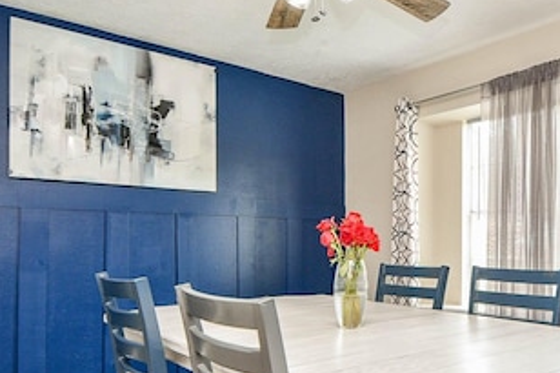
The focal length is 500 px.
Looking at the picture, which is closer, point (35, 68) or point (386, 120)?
point (35, 68)

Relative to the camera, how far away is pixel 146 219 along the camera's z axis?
3.91 meters

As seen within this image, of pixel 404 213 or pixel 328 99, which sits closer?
pixel 404 213

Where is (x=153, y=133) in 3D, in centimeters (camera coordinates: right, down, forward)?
(-87, -36, 396)

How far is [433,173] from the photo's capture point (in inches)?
168

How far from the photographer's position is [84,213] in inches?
147

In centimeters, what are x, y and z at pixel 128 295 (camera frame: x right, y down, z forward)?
(-47, 36, 172)

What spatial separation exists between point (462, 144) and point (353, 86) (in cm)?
123

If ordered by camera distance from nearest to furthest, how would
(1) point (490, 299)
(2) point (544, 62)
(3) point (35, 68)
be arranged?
(1) point (490, 299), (2) point (544, 62), (3) point (35, 68)

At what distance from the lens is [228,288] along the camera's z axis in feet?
13.7

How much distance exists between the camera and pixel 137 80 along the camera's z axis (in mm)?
3920

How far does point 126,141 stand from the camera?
3.85 metres

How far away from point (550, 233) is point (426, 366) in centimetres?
205

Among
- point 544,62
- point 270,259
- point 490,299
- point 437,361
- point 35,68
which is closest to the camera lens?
point 437,361

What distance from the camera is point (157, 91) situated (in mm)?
3993

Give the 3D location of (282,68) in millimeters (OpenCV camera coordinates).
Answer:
(66, -976, 4358)

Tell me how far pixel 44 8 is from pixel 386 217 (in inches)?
111

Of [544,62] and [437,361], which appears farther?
[544,62]

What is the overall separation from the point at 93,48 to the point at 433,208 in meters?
2.82

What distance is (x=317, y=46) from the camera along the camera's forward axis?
3.81 m

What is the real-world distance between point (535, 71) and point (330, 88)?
2.12 metres

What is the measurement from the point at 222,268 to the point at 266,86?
5.28 ft

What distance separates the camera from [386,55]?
3.88 meters
